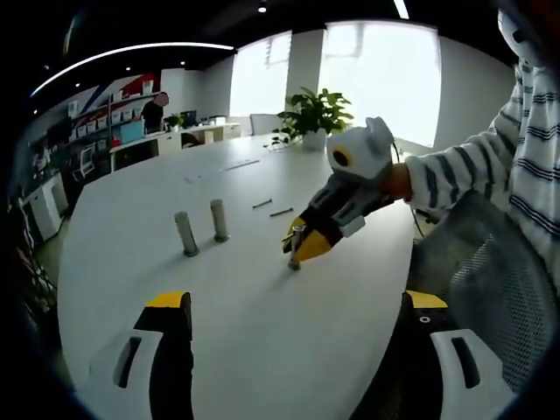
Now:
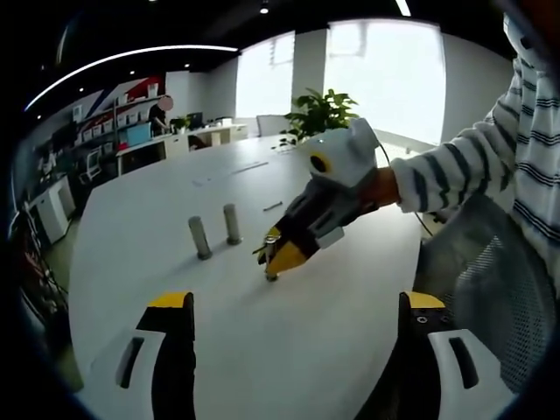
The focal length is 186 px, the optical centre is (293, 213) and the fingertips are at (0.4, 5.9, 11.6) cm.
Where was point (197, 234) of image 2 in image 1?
[183, 231]
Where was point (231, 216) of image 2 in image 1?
[218, 212]
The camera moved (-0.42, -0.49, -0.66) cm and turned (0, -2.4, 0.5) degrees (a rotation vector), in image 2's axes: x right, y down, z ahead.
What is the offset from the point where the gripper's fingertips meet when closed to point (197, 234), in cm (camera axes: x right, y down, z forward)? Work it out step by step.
In image 1: (183, 231)
Lens distortion: too large to triangulate
Depth ≈ 23.3 cm
Right of the camera ≈ -13.3 cm
Down from the camera ≈ 2.9 cm
From the fingertips = (right, down, depth) - fingertips = (-13.3, 2.9, 23.3) - (0.4, 5.9, 11.6) = (-13.7, -3.0, 11.7) cm
Between the fingers? no
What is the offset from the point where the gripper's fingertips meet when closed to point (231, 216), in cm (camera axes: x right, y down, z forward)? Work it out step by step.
In image 1: (218, 212)
Lens distortion: small
With the camera's turn undone = (218, 212) rotated by (0, 2.4, -0.5) degrees = (227, 213)
Shift in x = 227 - 231 = -4 px, too small to triangulate
Depth ≈ 26.4 cm
Right of the camera ≈ -9.1 cm
Down from the camera ≈ 0.4 cm
From the fingertips = (right, down, depth) - fingertips = (-9.1, 0.4, 26.4) - (0.4, 5.9, 11.6) = (-9.5, -5.5, 14.8) cm
Between the fingers? no
